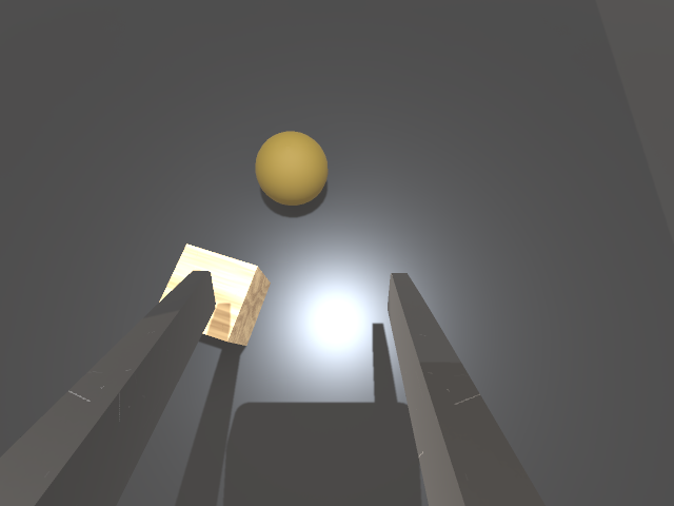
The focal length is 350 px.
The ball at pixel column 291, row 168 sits 187mm from the camera.
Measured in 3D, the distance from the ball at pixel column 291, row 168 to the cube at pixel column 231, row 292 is 72mm.
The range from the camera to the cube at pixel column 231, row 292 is 169mm.
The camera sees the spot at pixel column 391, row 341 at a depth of 200mm.
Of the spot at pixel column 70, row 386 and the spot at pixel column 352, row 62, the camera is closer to the spot at pixel column 70, row 386.
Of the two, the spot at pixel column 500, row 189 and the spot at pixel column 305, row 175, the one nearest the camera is the spot at pixel column 305, row 175.
